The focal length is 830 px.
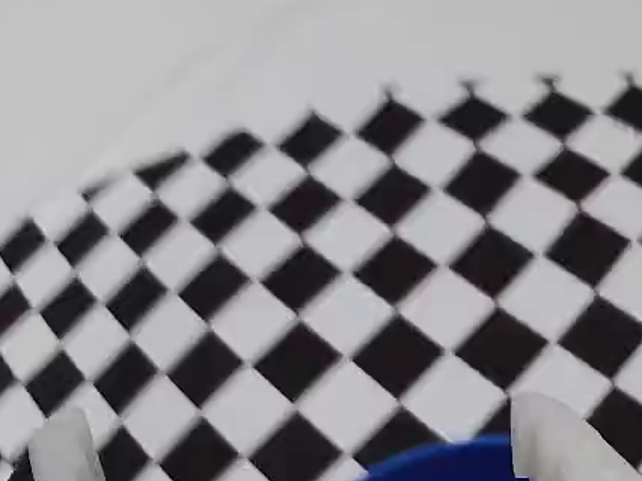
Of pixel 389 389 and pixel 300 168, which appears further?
pixel 300 168

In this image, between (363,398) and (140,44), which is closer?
(363,398)

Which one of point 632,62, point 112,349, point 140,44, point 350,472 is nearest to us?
point 350,472

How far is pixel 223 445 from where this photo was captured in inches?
8.59

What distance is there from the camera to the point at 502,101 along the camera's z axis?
271 millimetres

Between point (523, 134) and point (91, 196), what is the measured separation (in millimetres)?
155

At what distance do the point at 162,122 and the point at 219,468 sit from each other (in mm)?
143

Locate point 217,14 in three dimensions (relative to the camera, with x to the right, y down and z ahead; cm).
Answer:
(-4.7, -9.7, 34.0)

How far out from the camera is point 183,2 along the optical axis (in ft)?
1.156

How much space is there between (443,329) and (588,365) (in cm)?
4.1

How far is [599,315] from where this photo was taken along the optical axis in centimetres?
21.5

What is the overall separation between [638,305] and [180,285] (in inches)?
5.42

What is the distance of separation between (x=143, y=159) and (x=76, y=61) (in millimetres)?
86

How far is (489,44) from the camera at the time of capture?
29.0cm

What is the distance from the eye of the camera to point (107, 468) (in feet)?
0.734

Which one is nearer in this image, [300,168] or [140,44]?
[300,168]

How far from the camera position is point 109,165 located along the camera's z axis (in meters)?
0.299

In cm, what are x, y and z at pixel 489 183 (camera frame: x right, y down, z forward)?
(5.1, -1.8, 25.1)

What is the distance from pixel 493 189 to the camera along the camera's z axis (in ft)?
0.817

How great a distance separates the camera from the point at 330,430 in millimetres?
213

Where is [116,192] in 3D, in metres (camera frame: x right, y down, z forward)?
(-0.075, -0.018, 0.290)

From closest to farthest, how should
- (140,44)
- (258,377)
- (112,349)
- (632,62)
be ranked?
1. (258,377)
2. (112,349)
3. (632,62)
4. (140,44)

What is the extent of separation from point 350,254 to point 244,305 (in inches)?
1.38
